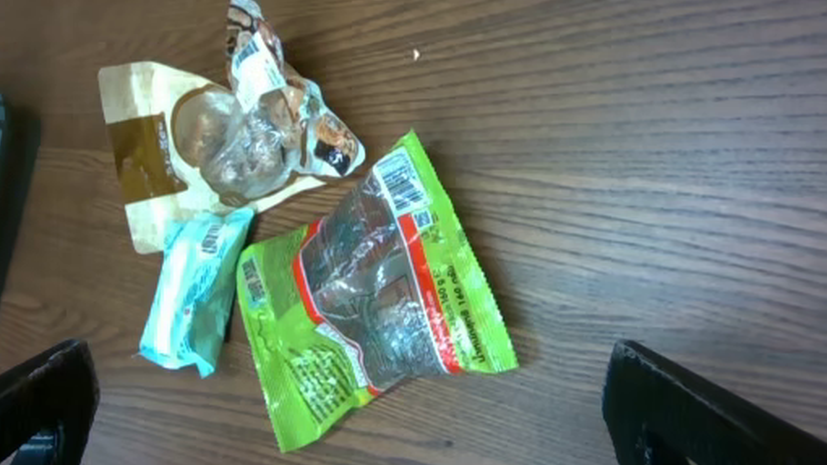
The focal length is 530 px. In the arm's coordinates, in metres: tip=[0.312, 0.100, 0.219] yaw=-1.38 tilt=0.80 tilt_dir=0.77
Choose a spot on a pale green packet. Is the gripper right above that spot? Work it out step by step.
Pale green packet: pixel (372, 313)
Going straight down, the gripper lands at: (554, 319)
Offset right in the image ≈ -0.094 m
Offset up in the image ≈ 0.002 m
Image right, in the arm's axes = (cos(yaw), sin(yaw)) = (cos(-1.38), sin(-1.38)) = (0.190, -0.982)
Image up, in the arm's axes = (-sin(yaw), cos(yaw)) = (0.982, 0.190)
Move = offset right × image right + offset up × image up = -0.094 × (0.190, -0.982) + 0.002 × (0.982, 0.190) = (-0.016, 0.093) m
Target = tip + move = (0.312, 0.100) + (-0.016, 0.093) = (0.296, 0.193) m
Length of the move = √((-0.016)² + 0.093²) = 0.094 m
Lined up (within 0.02 m)? 0.094 ≥ 0.02, so no
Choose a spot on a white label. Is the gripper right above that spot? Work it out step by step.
White label: pixel (257, 72)
Going straight down, the gripper lands at: (554, 319)
Offset right in the image ≈ -0.183 m
Offset up in the image ≈ 0.168 m
Image right, in the arm's axes = (cos(yaw), sin(yaw)) = (cos(-1.38), sin(-1.38)) = (0.190, -0.982)
Image up, in the arm's axes = (-sin(yaw), cos(yaw)) = (0.982, 0.190)
Move = offset right × image right + offset up × image up = -0.183 × (0.190, -0.982) + 0.168 × (0.982, 0.190) = (0.130, 0.212) m
Target = tip + move = (0.312, 0.100) + (0.130, 0.212) = (0.442, 0.312) m
Length of the move = √(0.130² + 0.212²) = 0.249 m
Lined up (within 0.02 m)? 0.249 ≥ 0.02, so no
